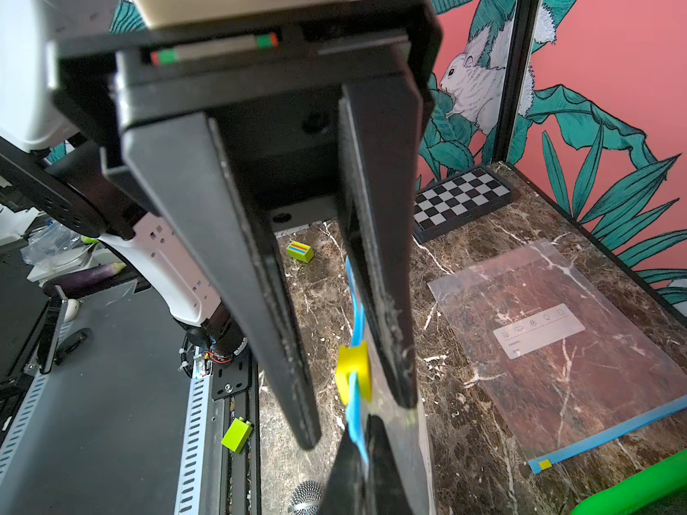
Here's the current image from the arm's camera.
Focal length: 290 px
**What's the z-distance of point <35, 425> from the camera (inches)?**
About 23.3 in from the camera.

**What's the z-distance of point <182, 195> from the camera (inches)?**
About 2.7 in from the camera.

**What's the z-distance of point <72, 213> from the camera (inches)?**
About 11.7 in from the camera.

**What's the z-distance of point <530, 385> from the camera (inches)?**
About 16.9 in from the camera.

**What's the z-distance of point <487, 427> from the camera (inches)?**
About 16.1 in from the camera.

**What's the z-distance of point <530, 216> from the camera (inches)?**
About 24.7 in from the camera.

